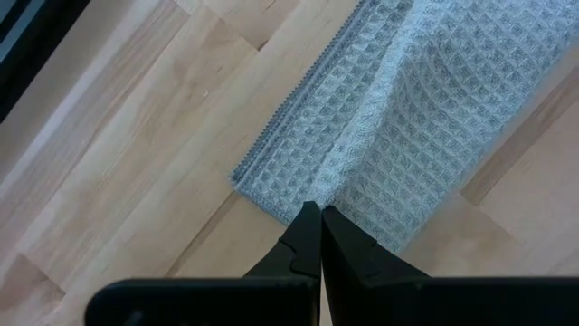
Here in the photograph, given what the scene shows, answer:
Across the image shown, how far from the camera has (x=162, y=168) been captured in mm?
170

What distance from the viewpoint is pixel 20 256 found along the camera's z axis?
0.182 meters

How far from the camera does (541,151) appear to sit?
15.1 cm

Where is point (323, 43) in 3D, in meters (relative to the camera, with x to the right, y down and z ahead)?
(0.017, -0.066, 0.159)

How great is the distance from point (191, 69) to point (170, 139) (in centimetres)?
4.2

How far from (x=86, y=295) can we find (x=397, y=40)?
0.231 meters

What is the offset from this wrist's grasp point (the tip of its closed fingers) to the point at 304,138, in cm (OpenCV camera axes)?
(-0.3, -3.4, 4.8)

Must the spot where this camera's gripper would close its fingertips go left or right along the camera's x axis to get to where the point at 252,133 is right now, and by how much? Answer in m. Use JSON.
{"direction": "left", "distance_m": 0.032}

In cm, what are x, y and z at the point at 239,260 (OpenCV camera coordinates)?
(-3.0, 5.4, 16.8)

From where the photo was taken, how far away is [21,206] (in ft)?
0.590

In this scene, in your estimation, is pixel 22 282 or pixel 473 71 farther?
pixel 22 282

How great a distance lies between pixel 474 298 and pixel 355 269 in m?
0.029

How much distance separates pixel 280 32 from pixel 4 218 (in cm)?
20.4

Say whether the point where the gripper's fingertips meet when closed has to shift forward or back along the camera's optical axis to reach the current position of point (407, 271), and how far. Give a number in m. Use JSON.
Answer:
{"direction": "back", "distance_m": 0.048}

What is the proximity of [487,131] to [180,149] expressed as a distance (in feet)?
0.533

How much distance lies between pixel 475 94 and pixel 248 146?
0.389 feet

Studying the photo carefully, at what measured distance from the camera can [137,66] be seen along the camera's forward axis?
16.9 centimetres

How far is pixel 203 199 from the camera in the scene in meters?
0.169

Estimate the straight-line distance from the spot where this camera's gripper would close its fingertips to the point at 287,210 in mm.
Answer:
52

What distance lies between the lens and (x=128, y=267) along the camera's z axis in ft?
0.574

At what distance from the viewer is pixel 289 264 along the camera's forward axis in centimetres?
6.4

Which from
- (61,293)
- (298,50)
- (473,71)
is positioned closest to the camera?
(473,71)

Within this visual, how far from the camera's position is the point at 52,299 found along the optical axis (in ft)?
0.593

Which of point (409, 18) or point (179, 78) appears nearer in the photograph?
point (409, 18)

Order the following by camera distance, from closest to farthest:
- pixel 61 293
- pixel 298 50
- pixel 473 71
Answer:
pixel 473 71, pixel 298 50, pixel 61 293

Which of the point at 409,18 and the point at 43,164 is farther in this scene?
the point at 43,164

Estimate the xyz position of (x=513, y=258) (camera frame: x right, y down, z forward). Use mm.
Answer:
(118, 49, 154)
